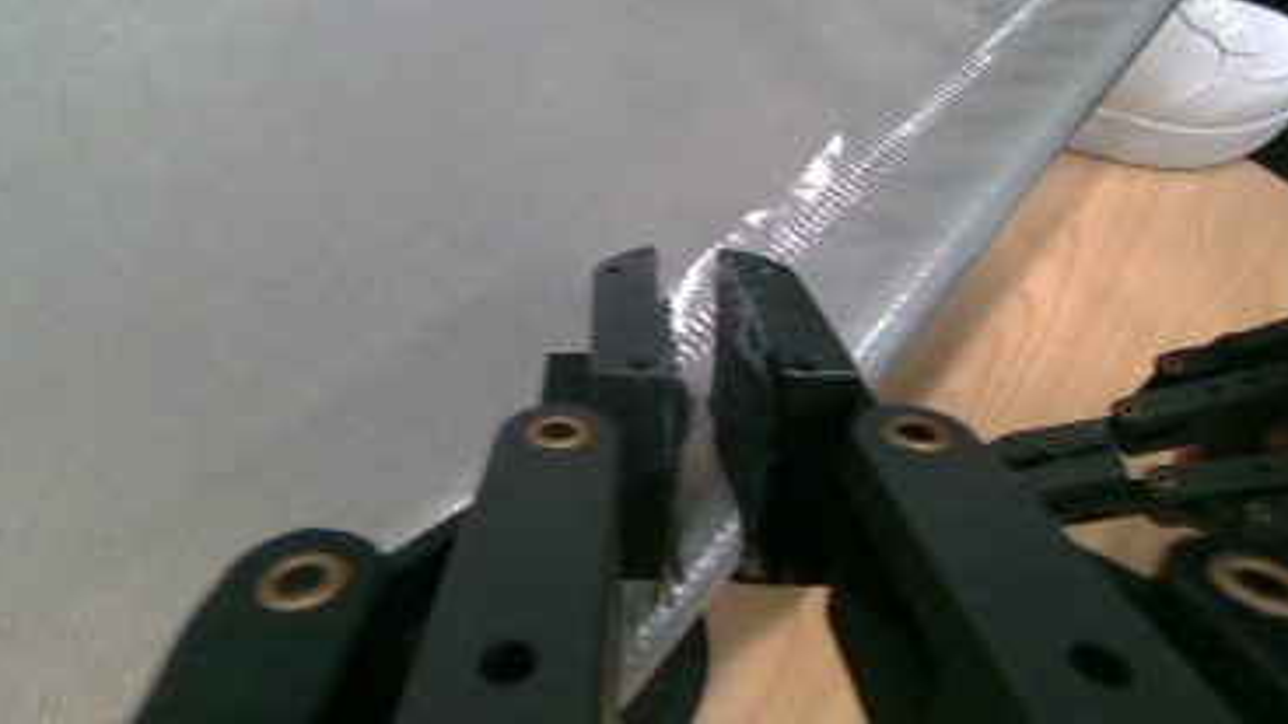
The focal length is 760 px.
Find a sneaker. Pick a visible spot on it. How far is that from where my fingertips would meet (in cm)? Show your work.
Where the fingertips would meet: pixel (680, 318), depth ≈ 11.2 cm
Sneaker: pixel (1212, 89), depth ≈ 41.6 cm
Ahead = object depth − fingertip depth = 41.6 − 11.2 = 30.4 cm
Right of the fingertips ≈ 32.1 cm
Down from the fingertips ≈ -12.1 cm
Total distance = √(ahead² + right² + down²) = √(30.4² + 32.1² + (-12.1)²) = 45.8 cm
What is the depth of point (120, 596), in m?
0.102
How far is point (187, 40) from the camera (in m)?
0.169
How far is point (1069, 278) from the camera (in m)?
0.397
